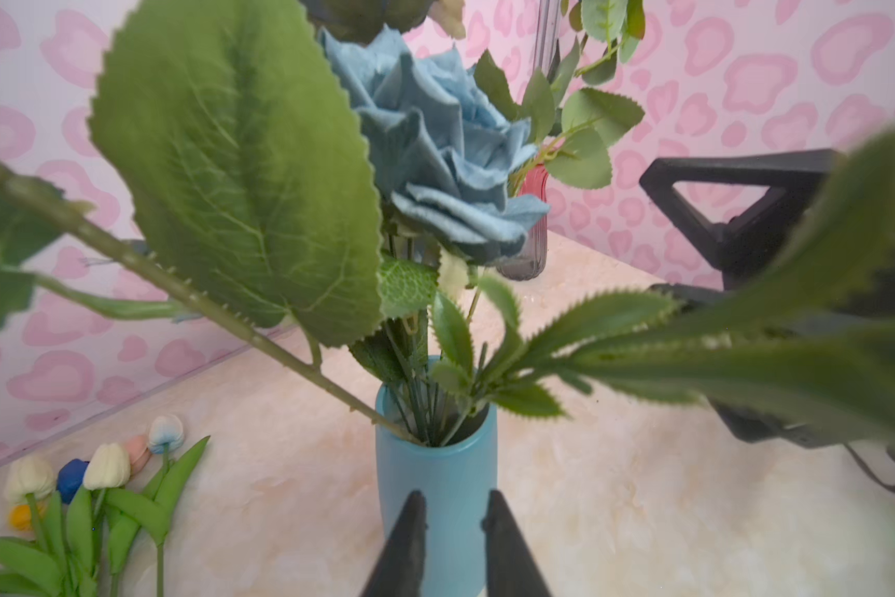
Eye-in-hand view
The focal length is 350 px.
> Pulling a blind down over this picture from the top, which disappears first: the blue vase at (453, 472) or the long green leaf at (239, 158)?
the long green leaf
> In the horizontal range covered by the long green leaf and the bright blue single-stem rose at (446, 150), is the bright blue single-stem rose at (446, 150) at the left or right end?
right
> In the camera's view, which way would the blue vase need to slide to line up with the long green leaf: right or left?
left
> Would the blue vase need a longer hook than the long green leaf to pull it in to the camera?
yes
